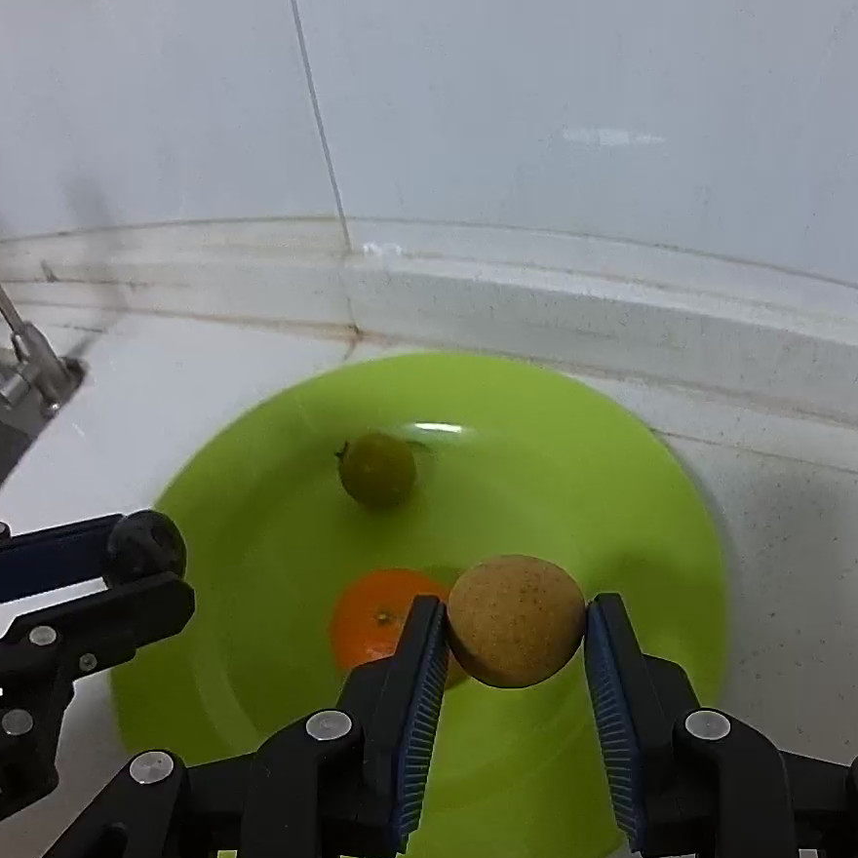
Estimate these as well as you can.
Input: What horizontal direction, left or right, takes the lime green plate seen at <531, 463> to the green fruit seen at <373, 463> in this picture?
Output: Left
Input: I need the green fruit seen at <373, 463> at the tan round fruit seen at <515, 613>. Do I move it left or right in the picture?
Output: Right
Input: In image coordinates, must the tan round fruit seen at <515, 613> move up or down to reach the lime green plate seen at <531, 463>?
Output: Up
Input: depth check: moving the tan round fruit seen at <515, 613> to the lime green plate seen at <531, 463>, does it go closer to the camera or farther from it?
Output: Farther
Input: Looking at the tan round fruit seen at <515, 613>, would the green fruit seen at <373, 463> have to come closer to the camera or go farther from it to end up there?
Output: Closer
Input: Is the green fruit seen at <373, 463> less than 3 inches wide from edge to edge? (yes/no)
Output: Yes
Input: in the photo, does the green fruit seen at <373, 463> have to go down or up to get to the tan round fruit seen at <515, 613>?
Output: Down
